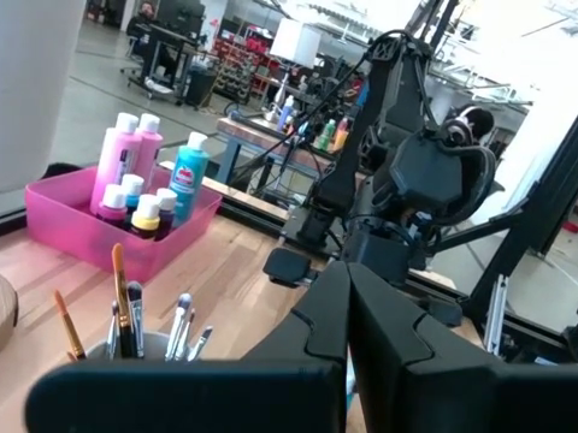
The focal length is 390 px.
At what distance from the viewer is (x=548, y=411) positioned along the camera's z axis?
34mm

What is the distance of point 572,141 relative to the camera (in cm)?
64.0

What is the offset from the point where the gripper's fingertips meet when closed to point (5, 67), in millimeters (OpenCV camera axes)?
(-186, -109, 134)

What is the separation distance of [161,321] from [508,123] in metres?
5.159

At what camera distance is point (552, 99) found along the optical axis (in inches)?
166.36

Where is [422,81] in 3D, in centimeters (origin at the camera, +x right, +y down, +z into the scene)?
(16.9, -17.1, 48.4)

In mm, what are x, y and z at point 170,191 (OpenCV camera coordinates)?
(-164, -34, 553)

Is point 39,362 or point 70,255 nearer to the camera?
point 39,362

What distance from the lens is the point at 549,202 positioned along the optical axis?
0.676m

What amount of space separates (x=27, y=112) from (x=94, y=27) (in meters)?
6.379

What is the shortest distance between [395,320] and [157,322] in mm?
437

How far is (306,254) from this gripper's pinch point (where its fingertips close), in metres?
0.677

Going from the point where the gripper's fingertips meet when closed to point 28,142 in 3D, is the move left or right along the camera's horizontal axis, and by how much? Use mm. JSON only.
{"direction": "left", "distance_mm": 198}

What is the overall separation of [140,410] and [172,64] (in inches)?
216.96

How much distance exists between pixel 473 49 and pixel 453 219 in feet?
16.524

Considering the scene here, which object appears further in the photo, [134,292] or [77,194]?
[77,194]

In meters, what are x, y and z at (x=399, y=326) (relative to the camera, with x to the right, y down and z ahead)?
(0.020, 0.020, 0.068)

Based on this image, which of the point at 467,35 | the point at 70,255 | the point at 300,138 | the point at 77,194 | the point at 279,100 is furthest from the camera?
the point at 467,35

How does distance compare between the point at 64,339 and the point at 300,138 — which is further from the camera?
the point at 300,138

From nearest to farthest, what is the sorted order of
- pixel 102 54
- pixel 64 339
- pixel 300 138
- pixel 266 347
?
1. pixel 266 347
2. pixel 64 339
3. pixel 300 138
4. pixel 102 54

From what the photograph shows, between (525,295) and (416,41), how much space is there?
3401 millimetres

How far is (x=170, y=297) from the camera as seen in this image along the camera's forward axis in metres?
0.508

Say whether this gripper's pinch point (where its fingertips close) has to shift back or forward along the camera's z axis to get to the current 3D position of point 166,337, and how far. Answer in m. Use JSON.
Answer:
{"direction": "forward", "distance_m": 0.181}

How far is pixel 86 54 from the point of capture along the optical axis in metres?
5.473

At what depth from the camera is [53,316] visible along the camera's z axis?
41.4cm

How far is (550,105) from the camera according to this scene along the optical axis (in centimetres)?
422.3

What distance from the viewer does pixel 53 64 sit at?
0.273 m
